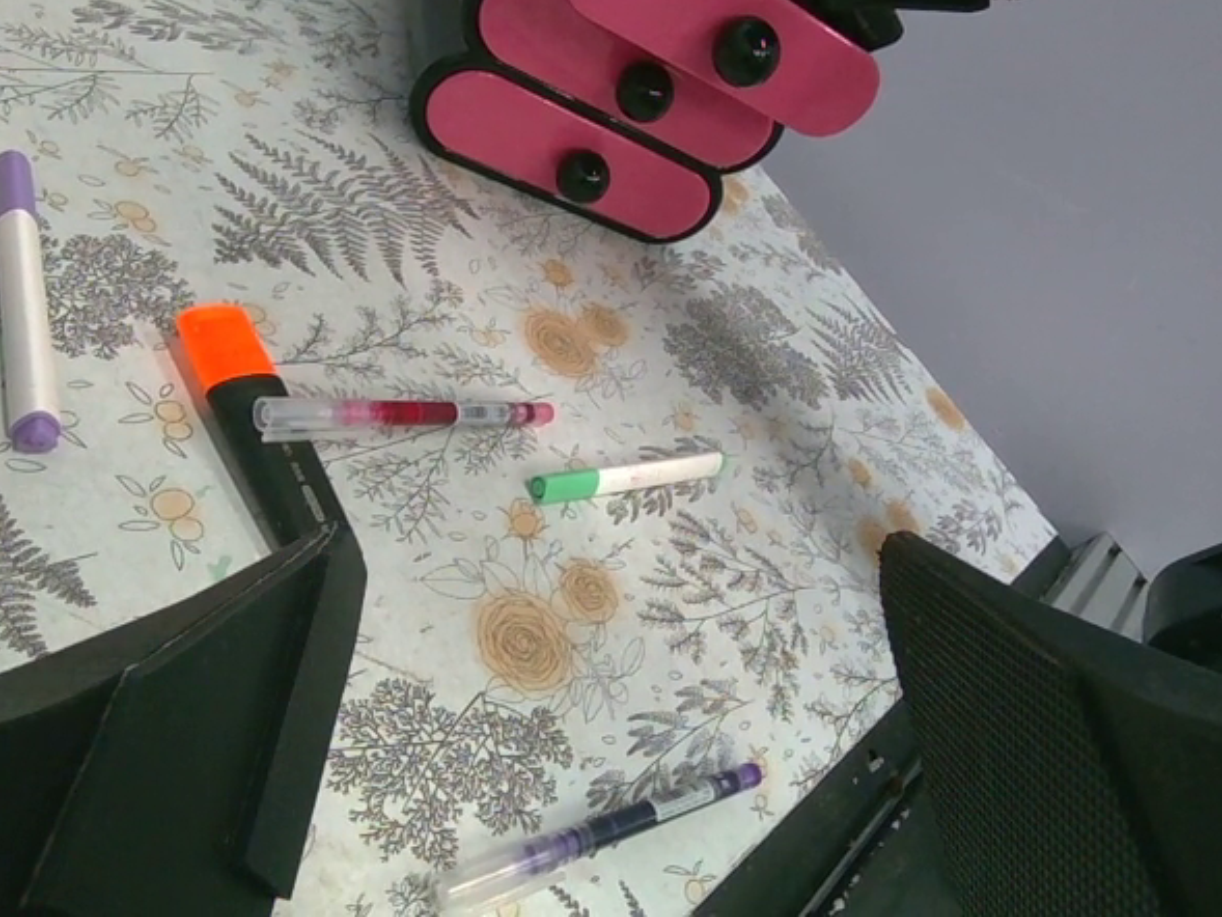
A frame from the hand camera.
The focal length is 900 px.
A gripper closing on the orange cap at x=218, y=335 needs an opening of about 2.5 cm.
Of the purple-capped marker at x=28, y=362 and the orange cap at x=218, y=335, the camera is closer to the purple-capped marker.
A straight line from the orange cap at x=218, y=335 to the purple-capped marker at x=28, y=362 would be 5.9 cm long.
